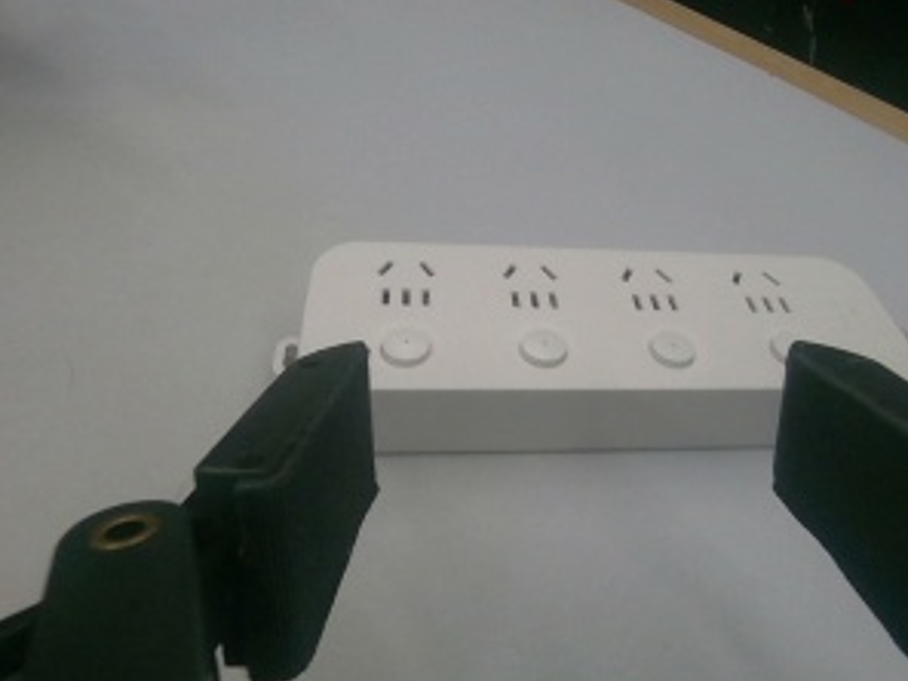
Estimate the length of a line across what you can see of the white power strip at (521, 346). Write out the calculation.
Actual span: about 20.0 cm
Endpoints: (299, 346), (906, 346)
Apparent span = 906 - 299 = 607 px
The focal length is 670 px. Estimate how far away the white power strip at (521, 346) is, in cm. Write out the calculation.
Distance from the camera = focal length * actual span / apparent span = 670 * 20.0 / 607 = 22.1 cm
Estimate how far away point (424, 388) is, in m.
0.19
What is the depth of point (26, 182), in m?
0.28
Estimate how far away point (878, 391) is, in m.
0.08
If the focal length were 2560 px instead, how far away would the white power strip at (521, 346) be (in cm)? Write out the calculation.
Distance from the camera = focal length * actual span / apparent span = 2560 * 20.0 / 607 = 84.3 cm
